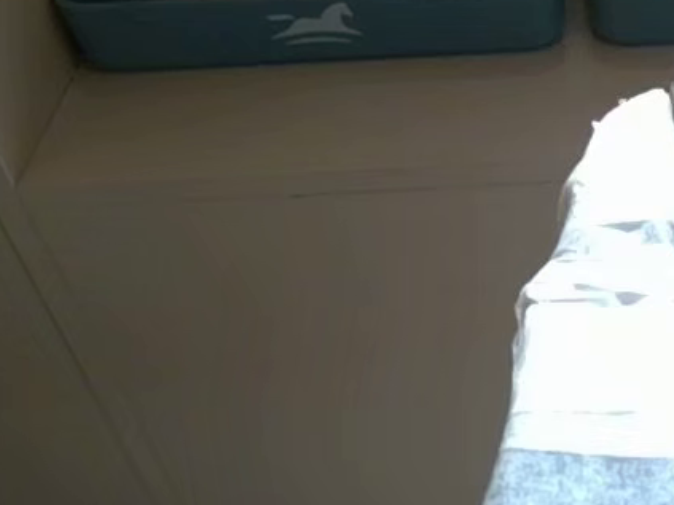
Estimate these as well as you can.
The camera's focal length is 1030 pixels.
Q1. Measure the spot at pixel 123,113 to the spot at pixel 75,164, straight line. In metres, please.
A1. 0.037 meters or so.

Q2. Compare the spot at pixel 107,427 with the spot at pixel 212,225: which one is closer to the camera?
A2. I'd say the spot at pixel 212,225.

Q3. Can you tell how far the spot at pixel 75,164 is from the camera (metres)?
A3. Close to 0.516 meters.

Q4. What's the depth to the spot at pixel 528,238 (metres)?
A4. Around 0.493 meters.

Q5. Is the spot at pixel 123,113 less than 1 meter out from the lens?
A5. Yes.

